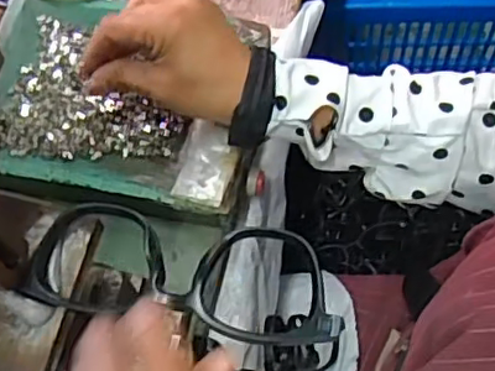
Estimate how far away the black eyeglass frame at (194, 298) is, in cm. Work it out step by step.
Opposite edges: (27, 271), (341, 320)
Real size ≈ 13.3 cm
Apparent size = √((341 - 27)² + (320 - 271)²) = 318 px
Focal length ≈ 700 px
Distance from the camera = focal length · real size / apparent size = 700 · 13.3 / 318 = 29.3 cm
